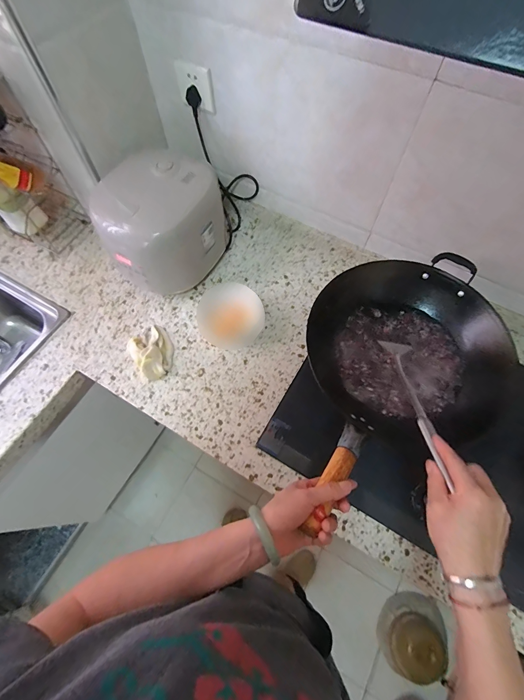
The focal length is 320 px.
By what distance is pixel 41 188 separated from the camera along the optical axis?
712mm

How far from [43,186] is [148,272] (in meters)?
0.307

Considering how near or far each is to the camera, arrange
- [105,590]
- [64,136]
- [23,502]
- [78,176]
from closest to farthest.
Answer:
[105,590]
[64,136]
[78,176]
[23,502]

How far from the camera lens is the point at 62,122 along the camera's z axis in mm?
644

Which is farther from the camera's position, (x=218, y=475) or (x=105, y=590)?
(x=218, y=475)

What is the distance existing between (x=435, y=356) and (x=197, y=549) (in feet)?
1.672

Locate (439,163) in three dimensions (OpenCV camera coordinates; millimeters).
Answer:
(313, -327, 560)

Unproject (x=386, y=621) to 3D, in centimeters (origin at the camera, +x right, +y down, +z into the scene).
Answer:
(42.7, 93.0, 109.2)

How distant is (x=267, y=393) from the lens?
675 millimetres

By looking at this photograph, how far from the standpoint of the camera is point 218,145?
2.424ft

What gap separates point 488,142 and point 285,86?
35.8 cm

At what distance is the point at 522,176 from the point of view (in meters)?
0.512

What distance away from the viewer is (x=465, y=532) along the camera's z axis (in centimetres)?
31.3

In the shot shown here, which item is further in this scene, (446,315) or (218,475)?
(218,475)

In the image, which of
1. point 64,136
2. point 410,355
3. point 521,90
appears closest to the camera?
point 521,90

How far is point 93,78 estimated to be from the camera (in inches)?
24.95

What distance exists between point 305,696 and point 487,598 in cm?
18.3

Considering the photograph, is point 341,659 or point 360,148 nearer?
point 360,148

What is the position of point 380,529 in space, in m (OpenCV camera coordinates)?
(0.211, 0.320, 0.567)

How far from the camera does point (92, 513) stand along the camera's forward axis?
3.876 feet

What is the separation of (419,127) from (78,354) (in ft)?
2.607

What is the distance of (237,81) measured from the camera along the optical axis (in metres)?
0.620

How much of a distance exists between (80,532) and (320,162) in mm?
1400
